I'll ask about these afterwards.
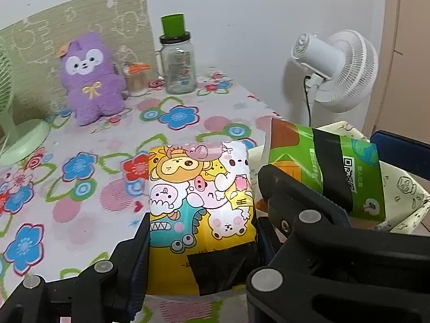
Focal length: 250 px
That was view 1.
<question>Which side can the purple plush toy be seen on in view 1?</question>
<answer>left</answer>
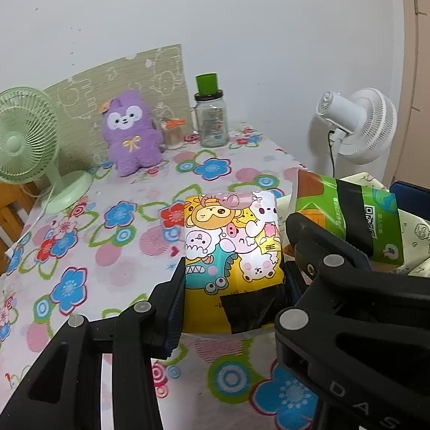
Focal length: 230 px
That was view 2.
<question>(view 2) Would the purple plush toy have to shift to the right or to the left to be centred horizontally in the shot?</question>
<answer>right</answer>
